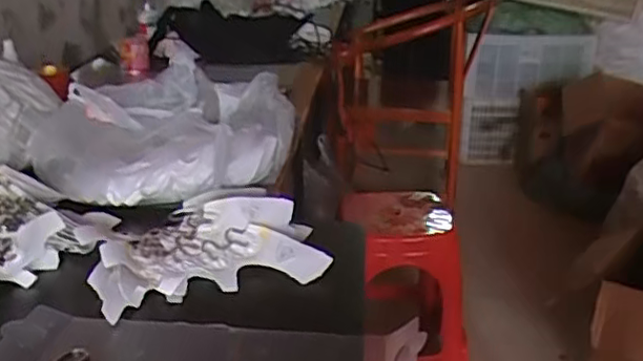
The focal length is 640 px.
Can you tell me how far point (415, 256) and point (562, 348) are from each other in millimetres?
523

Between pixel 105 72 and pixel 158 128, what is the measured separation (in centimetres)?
74.0

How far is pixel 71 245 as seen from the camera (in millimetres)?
654

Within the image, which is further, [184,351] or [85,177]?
[85,177]

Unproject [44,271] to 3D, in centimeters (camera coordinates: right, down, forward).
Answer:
(-27.7, 9.1, 64.7)

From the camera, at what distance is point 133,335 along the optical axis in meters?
0.536

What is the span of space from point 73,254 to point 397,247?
0.898 meters

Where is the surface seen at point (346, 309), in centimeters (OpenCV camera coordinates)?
(2.4, 12.5, 62.0)

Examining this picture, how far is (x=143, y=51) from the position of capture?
1505 millimetres

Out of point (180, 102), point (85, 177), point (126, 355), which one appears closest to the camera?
point (126, 355)

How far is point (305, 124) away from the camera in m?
2.012

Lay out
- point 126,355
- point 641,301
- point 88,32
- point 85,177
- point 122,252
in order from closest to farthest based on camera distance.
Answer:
point 126,355 < point 122,252 < point 85,177 < point 641,301 < point 88,32

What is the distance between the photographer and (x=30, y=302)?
0.617m

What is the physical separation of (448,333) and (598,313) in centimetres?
33.7

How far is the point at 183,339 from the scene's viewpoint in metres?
0.526

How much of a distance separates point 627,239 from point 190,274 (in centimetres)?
146.9

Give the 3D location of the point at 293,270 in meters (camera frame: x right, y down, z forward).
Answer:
(-0.027, 0.087, 0.621)

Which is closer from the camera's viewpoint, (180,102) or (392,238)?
(180,102)

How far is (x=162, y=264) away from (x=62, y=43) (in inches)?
43.85

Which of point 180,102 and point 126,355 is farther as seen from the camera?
point 180,102

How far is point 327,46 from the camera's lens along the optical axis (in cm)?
180.5

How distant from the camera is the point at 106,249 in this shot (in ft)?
1.843

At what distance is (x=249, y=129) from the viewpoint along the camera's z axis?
33.31 inches
